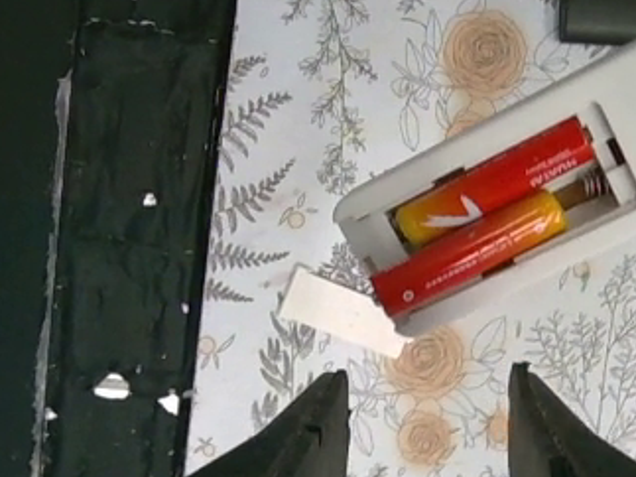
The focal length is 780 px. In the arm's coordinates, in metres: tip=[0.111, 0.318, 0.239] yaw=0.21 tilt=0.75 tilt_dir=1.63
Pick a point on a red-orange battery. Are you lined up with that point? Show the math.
Red-orange battery: at (524, 168)
Spot straight below the gripper: (373, 266)
Error right in the picture: about 0.021 m
Error up in the picture: about 0.042 m
Picture right, in the arm's axes = (cos(yaw), sin(yaw)) = (cos(0.21), sin(0.21)) = (0.978, 0.208)
Picture up, in the arm's axes = (-sin(yaw), cos(yaw)) = (-0.208, 0.978)
Move = error right * picture right + error up * picture up = 0.021 * (0.978, 0.208) + 0.042 * (-0.208, 0.978) = (0.012, 0.045) m
Target = tip + move = (0.111, 0.318) + (0.012, 0.045) = (0.123, 0.363) m
Length of the move = sqrt(0.012^2 + 0.045^2) = 0.047 m
Lined up (within 0.02 m)? 0.047 >= 0.02, so no
